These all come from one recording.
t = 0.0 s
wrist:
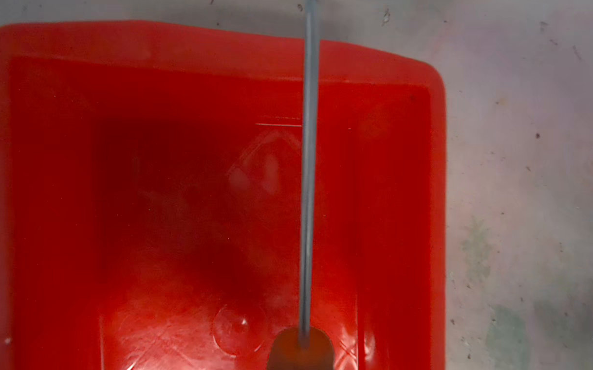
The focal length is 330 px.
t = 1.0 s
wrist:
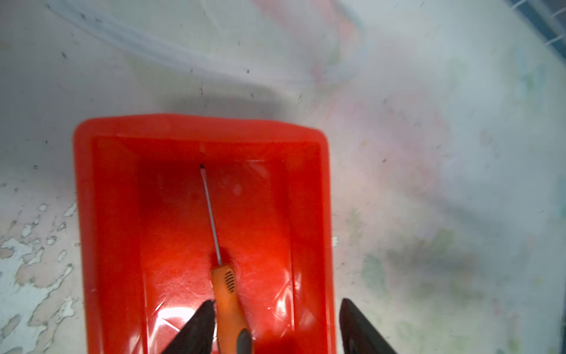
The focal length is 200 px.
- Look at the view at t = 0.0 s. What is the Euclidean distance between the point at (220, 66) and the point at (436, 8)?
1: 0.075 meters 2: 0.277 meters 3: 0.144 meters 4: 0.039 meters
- 3: 0.144 meters
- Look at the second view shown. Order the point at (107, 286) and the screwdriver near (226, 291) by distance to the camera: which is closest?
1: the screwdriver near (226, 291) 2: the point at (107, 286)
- 2: the point at (107, 286)
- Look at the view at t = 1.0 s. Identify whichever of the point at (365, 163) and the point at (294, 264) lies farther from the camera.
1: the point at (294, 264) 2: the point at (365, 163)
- 2: the point at (365, 163)
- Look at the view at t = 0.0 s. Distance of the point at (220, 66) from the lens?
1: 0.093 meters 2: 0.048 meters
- 1: 0.093 meters
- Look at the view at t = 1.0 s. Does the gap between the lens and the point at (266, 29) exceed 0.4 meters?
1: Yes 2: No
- 2: No
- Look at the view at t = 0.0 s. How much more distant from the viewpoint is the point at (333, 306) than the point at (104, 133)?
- 0.024 meters
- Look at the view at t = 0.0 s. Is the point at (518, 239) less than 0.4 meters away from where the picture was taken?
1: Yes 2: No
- 1: Yes
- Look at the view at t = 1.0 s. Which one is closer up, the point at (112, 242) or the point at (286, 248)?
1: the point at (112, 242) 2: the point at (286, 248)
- 1: the point at (112, 242)
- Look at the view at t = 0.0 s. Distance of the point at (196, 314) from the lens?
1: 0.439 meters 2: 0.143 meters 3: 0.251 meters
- 2: 0.143 meters
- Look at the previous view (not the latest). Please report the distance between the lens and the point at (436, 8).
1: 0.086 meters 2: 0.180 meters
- 2: 0.180 meters
